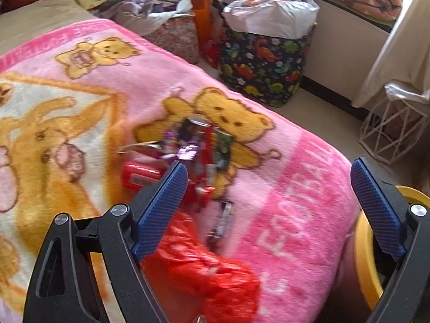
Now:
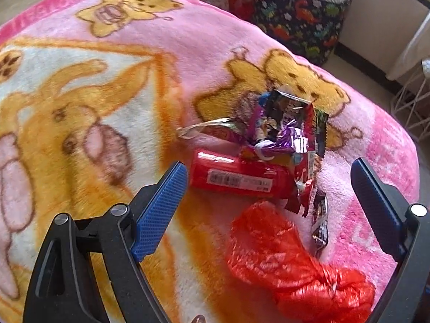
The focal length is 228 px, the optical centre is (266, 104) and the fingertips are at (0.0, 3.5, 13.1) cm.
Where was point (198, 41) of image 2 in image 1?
[146, 83]
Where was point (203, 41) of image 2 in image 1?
[150, 83]
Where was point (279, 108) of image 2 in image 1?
[189, 133]
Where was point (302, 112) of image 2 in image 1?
[205, 135]
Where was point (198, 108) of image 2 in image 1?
[136, 134]
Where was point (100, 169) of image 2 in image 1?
[64, 172]
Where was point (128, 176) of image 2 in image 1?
[82, 177]
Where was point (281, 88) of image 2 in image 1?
[201, 118]
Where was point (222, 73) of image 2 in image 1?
[158, 108]
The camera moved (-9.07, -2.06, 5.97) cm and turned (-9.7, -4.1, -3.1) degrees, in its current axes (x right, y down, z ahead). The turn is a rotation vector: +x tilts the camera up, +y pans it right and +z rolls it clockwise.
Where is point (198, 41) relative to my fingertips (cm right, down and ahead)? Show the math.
Match in image 1: (146, 83)
Lens distortion: too large to triangulate
Depth by eye ~ 33.2 cm
Right of the camera ~ -10.6 cm
Down from the camera ~ -9.7 cm
Offset = (right, down, depth) - fingertips = (-10.6, -9.7, 33.2) - (0.0, 3.5, 13.1) = (-10.6, -13.2, 20.1) cm
Would the fingertips close on that exact spot? no
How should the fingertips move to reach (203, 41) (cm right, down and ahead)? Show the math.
Match in image 1: (150, 83)
Lens distortion: too large to triangulate
Depth by eye ~ 33.5 cm
Right of the camera ~ -9.8 cm
Down from the camera ~ -9.8 cm
Offset = (right, down, depth) - fingertips = (-9.8, -9.8, 33.5) - (0.0, 3.5, 13.1) = (-9.8, -13.3, 20.4) cm
Would the fingertips close on that exact spot? no
